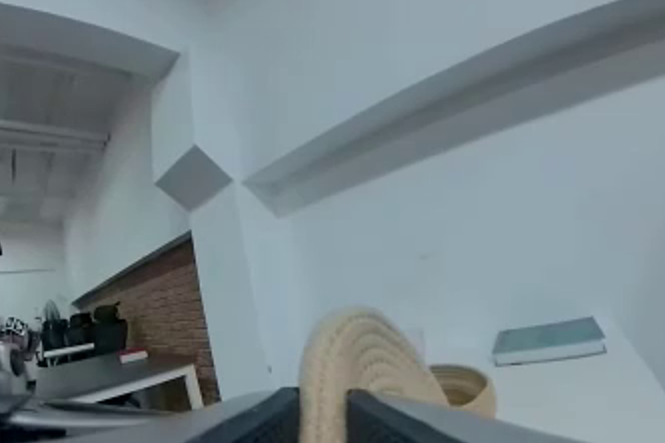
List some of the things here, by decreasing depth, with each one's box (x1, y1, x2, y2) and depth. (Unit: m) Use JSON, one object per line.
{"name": "black mesh office chair", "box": [42, 319, 68, 349], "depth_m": 3.581}
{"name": "black mesh office chair", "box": [66, 313, 92, 347], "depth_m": 3.082}
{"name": "black mesh office chair", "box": [92, 305, 128, 355], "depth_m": 2.357}
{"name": "gray desk", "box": [36, 353, 204, 409], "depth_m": 1.278}
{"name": "teal book", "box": [493, 315, 607, 365], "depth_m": 0.550}
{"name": "woven basket", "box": [429, 365, 497, 417], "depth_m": 0.422}

